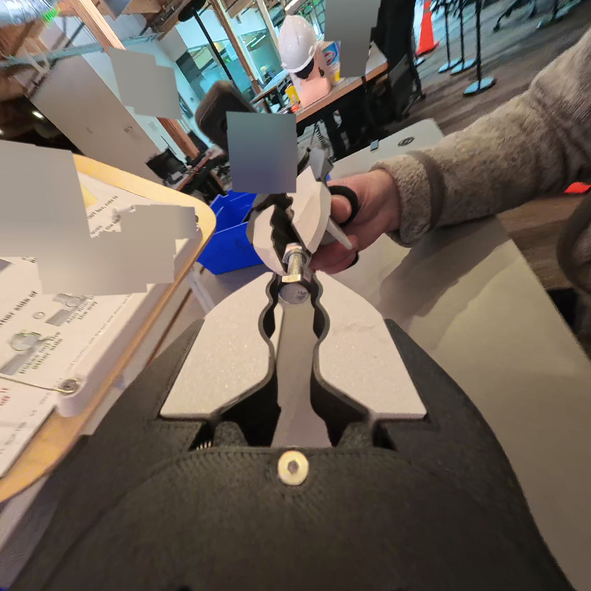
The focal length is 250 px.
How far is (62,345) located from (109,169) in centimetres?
25.0

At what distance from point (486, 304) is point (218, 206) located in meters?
0.61

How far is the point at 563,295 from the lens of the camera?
0.32 metres

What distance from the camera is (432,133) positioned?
527 millimetres

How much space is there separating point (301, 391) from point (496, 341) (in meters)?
0.20

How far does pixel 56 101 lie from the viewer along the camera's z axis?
4.78m

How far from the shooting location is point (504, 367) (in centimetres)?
21.0

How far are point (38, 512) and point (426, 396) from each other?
58.1 centimetres

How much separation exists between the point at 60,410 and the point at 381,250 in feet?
1.26

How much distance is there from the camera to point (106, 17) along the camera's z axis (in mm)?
4271

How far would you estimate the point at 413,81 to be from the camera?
1.94 meters

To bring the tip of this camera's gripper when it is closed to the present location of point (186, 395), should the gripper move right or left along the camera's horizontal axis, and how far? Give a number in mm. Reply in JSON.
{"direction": "left", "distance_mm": 29}

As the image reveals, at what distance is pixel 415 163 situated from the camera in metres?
0.26

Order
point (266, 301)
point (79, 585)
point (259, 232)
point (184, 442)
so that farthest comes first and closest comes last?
point (259, 232) > point (266, 301) > point (184, 442) > point (79, 585)

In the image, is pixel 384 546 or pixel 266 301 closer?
pixel 384 546

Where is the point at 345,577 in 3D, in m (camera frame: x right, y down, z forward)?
(0.007, 0.042, 0.037)

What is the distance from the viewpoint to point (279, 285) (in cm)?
13.2

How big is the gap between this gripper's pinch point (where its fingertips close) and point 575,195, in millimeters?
1739

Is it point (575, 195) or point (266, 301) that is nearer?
point (266, 301)

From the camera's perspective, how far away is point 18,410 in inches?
6.60

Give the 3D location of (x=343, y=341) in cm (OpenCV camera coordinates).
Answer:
(1.6, 1.5, 8.4)

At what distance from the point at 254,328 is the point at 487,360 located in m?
0.23

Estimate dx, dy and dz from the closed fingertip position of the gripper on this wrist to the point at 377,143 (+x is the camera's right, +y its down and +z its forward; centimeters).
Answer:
(20.6, -36.9, 47.8)

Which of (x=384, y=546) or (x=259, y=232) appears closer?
(x=384, y=546)

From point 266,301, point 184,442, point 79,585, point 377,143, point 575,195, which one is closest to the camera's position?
point 79,585

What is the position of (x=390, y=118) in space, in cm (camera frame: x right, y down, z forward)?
(65.4, -122.6, 171.3)

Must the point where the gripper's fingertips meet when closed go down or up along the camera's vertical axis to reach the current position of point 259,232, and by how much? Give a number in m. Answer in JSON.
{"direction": "up", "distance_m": 0.041}
